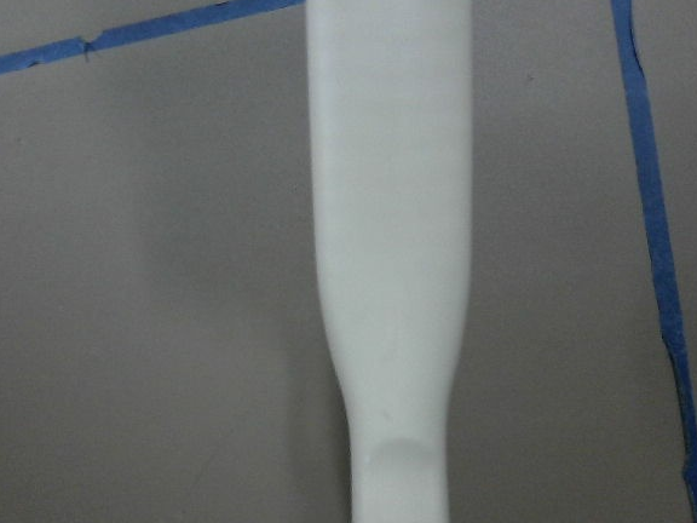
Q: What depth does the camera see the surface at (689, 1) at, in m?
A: Approximately 0.257 m.
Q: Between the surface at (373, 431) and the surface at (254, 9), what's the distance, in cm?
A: Looks like 24.3 cm.
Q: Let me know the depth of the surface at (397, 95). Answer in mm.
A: About 108 mm from the camera.
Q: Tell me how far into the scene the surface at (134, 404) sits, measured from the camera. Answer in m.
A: Somewhere near 0.299 m.
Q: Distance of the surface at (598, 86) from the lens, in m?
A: About 0.264 m from the camera.
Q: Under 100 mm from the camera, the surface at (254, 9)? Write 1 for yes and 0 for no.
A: 0
